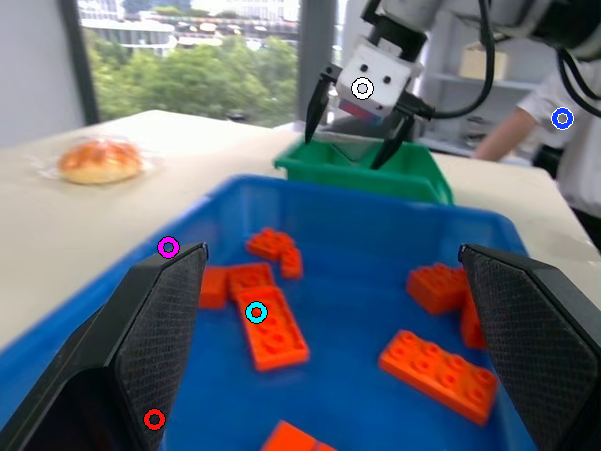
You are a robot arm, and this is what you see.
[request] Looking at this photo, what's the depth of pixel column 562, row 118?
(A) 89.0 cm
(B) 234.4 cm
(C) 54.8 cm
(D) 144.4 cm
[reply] (A)
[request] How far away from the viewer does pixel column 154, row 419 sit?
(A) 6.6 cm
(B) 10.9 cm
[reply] (A)
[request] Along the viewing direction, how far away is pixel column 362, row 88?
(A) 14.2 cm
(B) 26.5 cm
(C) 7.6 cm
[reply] (B)
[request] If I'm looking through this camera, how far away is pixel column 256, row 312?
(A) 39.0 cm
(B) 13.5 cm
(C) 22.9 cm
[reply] (C)
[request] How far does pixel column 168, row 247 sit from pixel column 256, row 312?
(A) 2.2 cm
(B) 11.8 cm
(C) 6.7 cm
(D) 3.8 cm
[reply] (C)
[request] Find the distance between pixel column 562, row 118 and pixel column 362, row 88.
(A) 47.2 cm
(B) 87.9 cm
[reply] (B)
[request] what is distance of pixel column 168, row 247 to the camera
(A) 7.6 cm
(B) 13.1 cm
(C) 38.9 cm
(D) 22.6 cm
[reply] (D)
